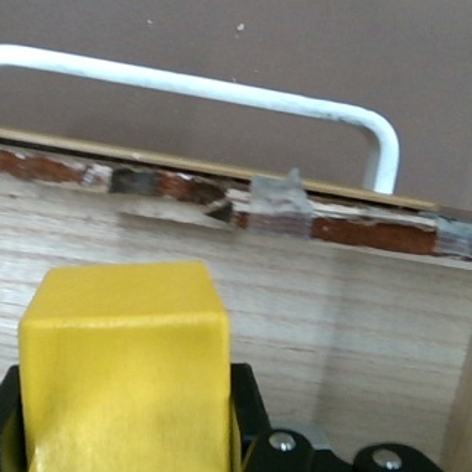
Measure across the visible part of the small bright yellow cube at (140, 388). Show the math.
True size ≈ 5.0 cm
Opposite edges: (21, 393), (231, 385)
Apparent size = √((231 - 21)² + (393 - 385)²) = 210 px
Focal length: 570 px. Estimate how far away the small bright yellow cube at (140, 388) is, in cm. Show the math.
Distance from the camera = focal length × true size / apparent size = 570 × 5.0 / 210 = 13.6 cm
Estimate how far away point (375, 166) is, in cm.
21.1
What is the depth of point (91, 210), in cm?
23.3
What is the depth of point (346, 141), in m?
0.35
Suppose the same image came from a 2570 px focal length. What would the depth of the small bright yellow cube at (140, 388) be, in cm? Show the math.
Distance from the camera = focal length × true size / apparent size = 2570 × 5.0 / 210 = 61.2 cm
